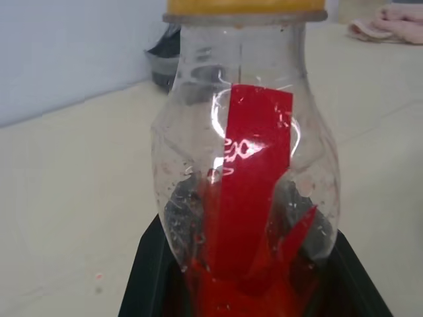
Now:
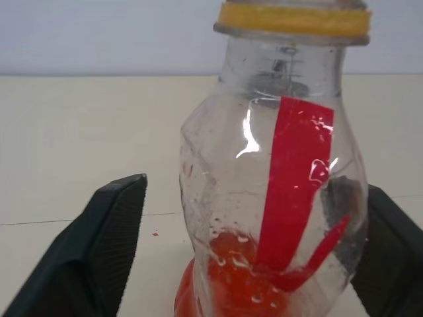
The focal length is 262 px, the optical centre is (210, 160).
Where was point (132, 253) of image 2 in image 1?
on the gripper
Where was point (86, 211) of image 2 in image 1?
on the gripper
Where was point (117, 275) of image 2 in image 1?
on the gripper
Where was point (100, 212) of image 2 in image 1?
on the gripper
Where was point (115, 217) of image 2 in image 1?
on the gripper
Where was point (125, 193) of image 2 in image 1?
on the gripper
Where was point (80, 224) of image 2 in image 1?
on the gripper
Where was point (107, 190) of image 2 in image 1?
on the gripper
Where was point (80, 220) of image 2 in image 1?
on the gripper
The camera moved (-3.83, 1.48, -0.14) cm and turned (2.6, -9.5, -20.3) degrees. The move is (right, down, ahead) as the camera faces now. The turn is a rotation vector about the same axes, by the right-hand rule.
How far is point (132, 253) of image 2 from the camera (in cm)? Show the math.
Match in image 1: it moves with the camera, so can't triangulate
Depth by eye ≈ 8.1 cm
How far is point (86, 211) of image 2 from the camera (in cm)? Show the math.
Match in image 1: it moves with the camera, so can't triangulate
Depth by eye ≈ 6.7 cm
